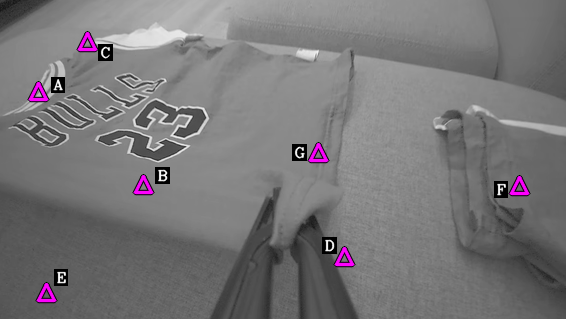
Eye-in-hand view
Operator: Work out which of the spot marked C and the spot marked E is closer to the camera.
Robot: the spot marked E
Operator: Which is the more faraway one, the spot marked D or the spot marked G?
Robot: the spot marked G
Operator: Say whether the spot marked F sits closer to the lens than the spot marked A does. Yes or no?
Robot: yes
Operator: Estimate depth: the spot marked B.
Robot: about 18.8 centimetres
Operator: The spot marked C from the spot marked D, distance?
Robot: about 52.2 centimetres
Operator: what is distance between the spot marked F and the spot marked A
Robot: about 50.4 centimetres
